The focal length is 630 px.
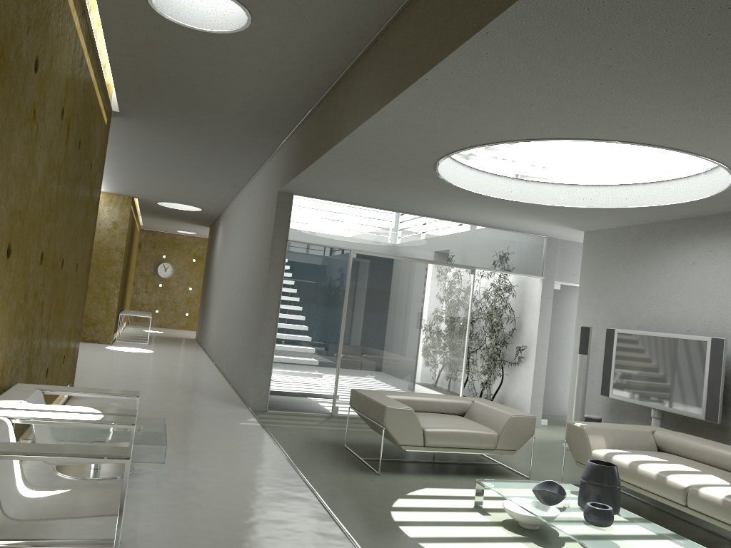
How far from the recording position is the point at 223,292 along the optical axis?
12513mm

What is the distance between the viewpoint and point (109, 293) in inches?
545

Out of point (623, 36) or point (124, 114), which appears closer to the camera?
point (623, 36)

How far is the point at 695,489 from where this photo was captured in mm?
4311

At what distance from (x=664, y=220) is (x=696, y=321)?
1.19 metres

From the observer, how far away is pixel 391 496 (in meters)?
4.71

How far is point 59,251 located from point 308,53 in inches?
98.4

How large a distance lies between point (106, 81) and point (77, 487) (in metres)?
4.81

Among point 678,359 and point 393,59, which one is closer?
point 393,59

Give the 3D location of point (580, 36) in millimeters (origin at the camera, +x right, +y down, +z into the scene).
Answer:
(986, -1087, 2900)

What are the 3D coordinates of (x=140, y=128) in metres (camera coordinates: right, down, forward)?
(-2.81, -1.82, 7.90)

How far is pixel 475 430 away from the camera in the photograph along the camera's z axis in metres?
5.58

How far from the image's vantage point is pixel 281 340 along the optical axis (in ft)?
25.6

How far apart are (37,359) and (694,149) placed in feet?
16.0

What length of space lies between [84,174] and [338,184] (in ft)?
8.42

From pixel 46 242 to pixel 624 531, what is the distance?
13.7 ft

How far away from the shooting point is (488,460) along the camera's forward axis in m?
6.34

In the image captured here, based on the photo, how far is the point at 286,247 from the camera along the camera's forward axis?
25.8ft

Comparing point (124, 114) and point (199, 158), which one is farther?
point (199, 158)

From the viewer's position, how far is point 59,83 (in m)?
4.08

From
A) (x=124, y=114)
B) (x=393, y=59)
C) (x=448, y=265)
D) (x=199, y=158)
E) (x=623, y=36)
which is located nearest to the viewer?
(x=623, y=36)

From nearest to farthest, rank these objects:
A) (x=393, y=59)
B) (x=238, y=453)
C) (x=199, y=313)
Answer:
1. (x=393, y=59)
2. (x=238, y=453)
3. (x=199, y=313)

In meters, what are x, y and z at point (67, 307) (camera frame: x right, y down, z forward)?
(-2.76, 0.31, 5.86)
